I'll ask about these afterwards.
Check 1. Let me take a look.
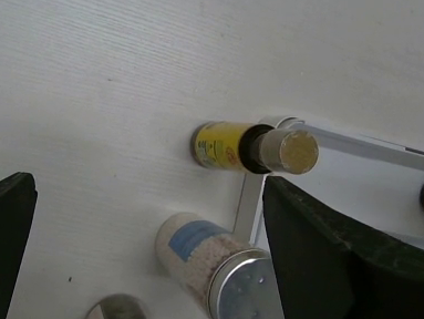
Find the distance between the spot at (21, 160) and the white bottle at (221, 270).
19.6 centimeters.

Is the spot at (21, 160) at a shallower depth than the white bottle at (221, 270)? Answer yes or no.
No.

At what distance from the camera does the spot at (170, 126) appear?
40.0 centimeters.

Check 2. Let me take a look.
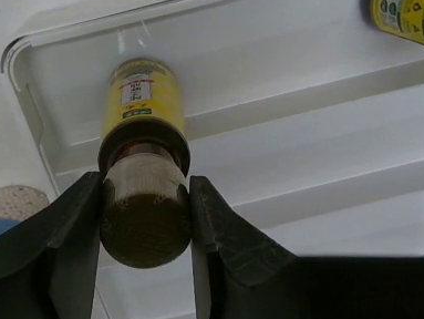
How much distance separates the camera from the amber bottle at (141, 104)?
18.1 centimeters.

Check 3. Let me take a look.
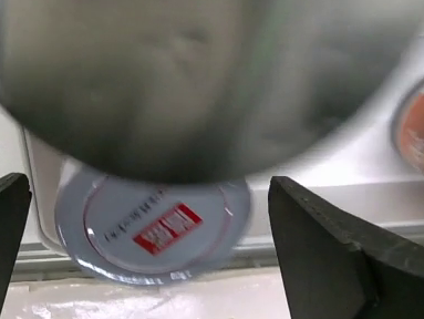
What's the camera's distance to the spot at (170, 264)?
15.8 centimeters.

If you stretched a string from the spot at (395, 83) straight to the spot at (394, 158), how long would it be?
5.0 centimeters.

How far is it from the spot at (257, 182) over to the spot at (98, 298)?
13.1 centimeters.

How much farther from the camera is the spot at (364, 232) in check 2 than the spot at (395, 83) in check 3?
12.6 centimeters.

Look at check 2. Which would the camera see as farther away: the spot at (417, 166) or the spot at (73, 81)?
The spot at (417, 166).

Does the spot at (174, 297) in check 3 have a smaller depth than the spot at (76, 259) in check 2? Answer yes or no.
No.

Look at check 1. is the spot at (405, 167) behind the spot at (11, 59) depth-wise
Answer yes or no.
Yes.

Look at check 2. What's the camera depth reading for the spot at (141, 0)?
22.7 centimeters.

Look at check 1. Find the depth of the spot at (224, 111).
41.9 centimeters.

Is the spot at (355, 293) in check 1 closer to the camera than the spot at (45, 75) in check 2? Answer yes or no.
Yes.

